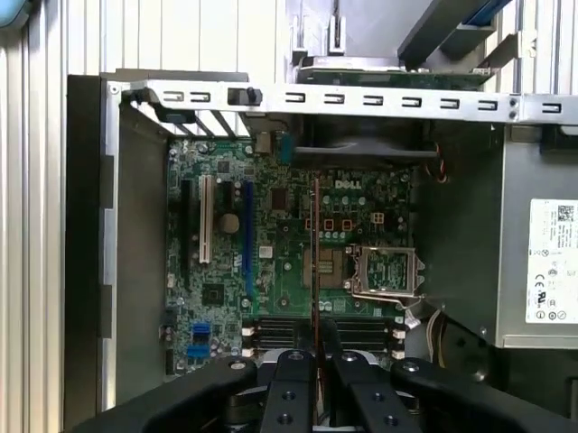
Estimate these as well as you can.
Measured from the camera, the surface at (x=23, y=46) is 36 cm away.
Comparing how far the surface at (x=389, y=212) and the surface at (x=143, y=127) are from the camera, the nearer is the surface at (x=143, y=127).
As the crow flies, the surface at (x=135, y=133) to the surface at (x=389, y=212) is 25 cm.
